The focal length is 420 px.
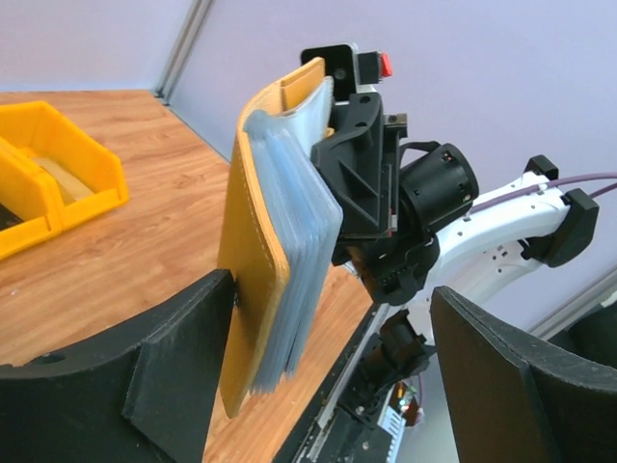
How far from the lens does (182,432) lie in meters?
0.102

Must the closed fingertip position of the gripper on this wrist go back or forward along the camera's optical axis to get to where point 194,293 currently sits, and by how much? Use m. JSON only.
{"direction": "back", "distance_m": 0.023}

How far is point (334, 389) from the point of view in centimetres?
64.1

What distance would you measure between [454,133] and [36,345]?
0.753 meters

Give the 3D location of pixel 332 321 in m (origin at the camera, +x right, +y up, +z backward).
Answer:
(0.044, -0.164, -0.756)

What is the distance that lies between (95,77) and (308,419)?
2.518 feet

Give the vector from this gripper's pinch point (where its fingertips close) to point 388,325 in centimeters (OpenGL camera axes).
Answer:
(11.5, -12.6, -49.0)

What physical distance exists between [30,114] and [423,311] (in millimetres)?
633

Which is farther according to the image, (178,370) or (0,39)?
(0,39)

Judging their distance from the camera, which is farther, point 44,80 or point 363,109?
point 44,80

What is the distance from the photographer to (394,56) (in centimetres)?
81.8

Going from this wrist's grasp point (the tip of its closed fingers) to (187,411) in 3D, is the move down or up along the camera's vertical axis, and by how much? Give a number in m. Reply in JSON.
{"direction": "down", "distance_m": 0.024}

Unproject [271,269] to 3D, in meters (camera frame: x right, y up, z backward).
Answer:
(-0.010, -0.011, -0.117)

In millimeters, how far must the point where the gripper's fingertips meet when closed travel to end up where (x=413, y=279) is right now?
257

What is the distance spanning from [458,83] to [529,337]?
0.795 m

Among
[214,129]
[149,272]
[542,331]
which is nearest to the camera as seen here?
[149,272]

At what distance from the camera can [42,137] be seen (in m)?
0.643

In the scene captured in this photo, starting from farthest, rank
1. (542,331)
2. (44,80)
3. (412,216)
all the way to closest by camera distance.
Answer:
1. (542,331)
2. (44,80)
3. (412,216)

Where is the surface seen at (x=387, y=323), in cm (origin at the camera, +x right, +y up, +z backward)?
(12.4, -14.4, -64.3)

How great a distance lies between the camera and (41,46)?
0.726m

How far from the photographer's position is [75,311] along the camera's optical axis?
51.1cm

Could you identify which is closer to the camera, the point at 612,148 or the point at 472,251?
the point at 472,251

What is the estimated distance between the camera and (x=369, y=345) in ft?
2.468

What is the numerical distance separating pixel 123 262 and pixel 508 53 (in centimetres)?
73.4

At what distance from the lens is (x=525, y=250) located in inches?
19.88

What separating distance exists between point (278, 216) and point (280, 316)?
0.030 metres

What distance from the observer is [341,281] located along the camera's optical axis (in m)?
0.864
